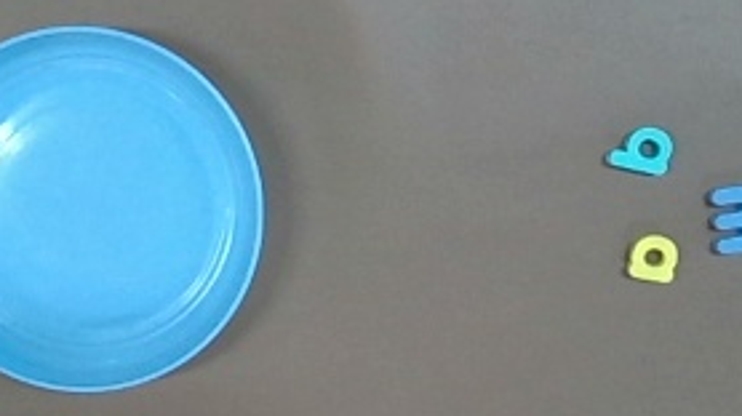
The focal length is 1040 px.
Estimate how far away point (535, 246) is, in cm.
57.3
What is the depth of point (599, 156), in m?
0.567
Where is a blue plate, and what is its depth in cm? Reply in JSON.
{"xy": [81, 209], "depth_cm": 57.5}
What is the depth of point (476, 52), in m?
0.563
